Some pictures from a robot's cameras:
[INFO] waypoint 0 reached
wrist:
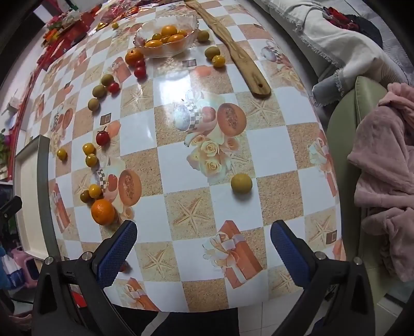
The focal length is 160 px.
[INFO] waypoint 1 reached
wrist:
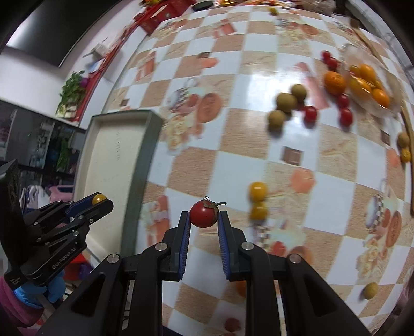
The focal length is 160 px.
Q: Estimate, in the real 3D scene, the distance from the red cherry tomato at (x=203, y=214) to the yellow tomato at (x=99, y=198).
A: 14.4 centimetres
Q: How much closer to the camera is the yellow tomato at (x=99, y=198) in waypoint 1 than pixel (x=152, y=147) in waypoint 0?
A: 4.5 centimetres
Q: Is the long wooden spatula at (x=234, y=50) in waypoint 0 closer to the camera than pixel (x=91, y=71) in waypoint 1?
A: Yes
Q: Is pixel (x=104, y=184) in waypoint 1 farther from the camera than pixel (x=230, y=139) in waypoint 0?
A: Yes
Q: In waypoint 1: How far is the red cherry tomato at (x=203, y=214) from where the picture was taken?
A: 11.8 centimetres
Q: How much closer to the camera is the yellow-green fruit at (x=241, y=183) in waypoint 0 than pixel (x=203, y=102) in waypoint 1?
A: 4.3 centimetres
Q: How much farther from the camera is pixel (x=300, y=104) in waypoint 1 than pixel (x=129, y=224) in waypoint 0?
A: 7.2 centimetres
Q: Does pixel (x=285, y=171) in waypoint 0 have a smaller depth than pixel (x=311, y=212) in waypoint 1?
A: No
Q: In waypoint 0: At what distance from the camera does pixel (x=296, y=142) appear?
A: 19.7 centimetres
